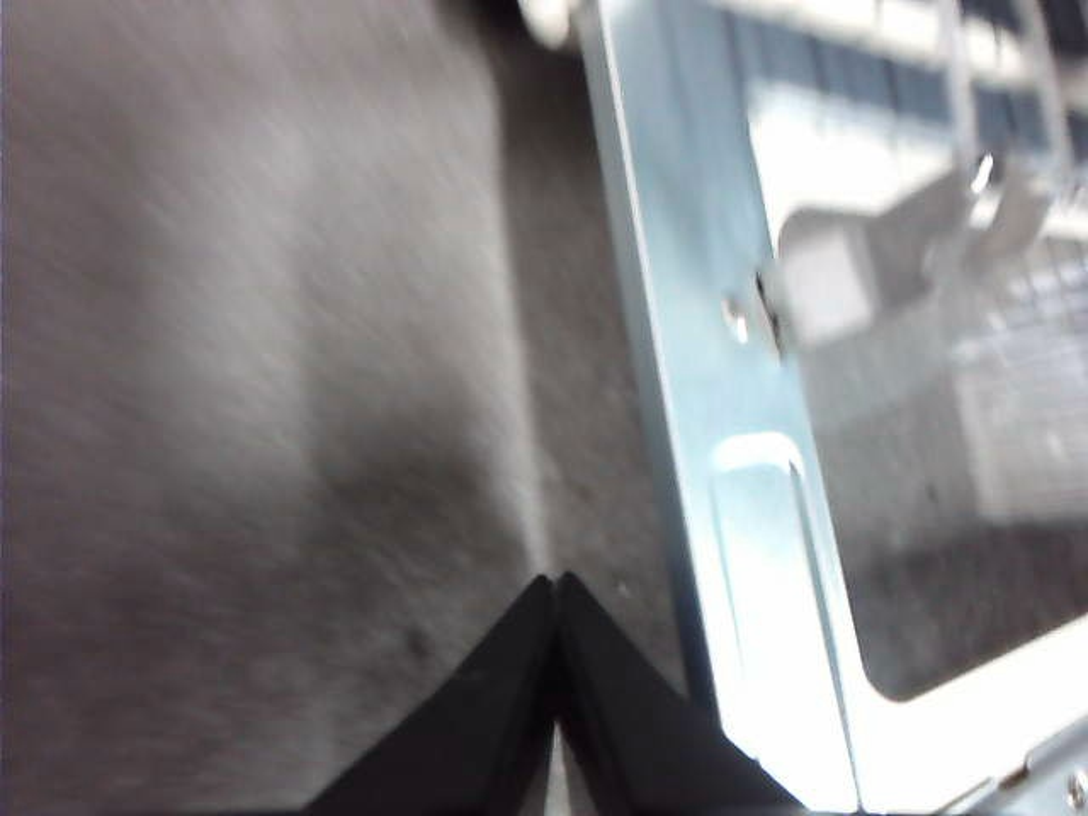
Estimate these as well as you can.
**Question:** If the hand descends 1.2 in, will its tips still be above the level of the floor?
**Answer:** No

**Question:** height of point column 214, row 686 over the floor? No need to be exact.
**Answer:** 0 in

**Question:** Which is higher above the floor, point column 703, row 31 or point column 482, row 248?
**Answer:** Point column 703, row 31

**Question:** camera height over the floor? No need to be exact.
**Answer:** 5 in

